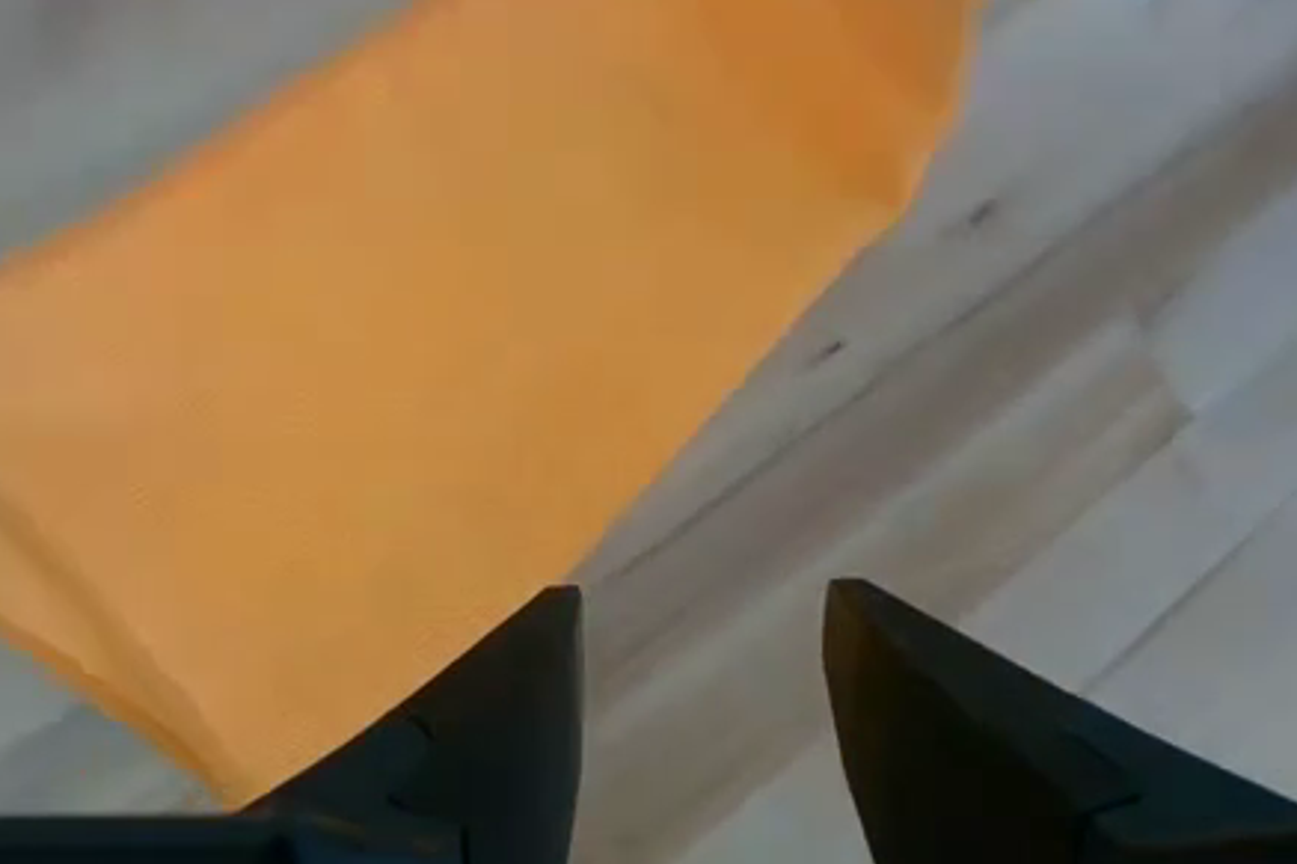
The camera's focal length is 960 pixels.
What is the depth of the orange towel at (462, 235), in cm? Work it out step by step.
Physical span ≈ 15.3 cm
Edges: (337, 57), (639, 487)
Span in pixels = √((639 - 337)² + (487 - 57)²) = 525 px
Depth = focal length × physical span / span in pixels = 960 × 15.3 / 525 = 28.0 cm
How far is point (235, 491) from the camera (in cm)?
25.8
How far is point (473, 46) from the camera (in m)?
0.288
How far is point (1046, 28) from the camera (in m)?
0.340
